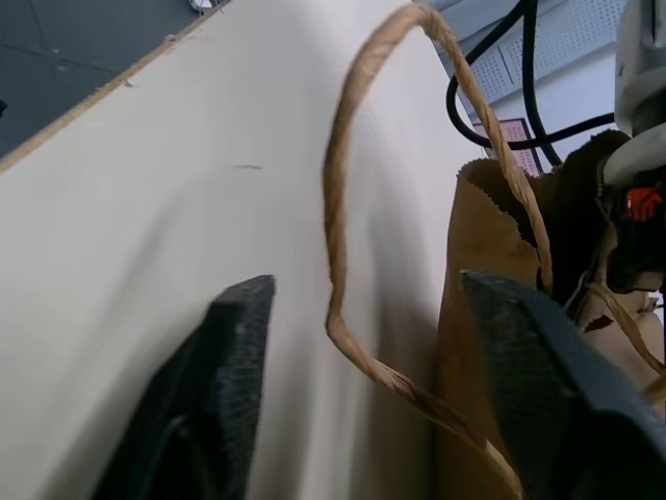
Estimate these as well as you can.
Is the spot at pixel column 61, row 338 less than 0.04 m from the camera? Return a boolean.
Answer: False
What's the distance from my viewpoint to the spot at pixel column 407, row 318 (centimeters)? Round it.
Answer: Approximately 22 cm.
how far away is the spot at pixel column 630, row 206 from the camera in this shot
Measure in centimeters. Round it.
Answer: Maybe 15 cm.
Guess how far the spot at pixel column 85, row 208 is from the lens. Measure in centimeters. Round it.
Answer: The depth is 9 cm.
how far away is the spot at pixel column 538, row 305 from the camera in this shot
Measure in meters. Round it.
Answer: It's 0.08 m away.
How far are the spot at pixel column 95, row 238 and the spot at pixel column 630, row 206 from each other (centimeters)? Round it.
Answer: Around 17 cm, point to point.
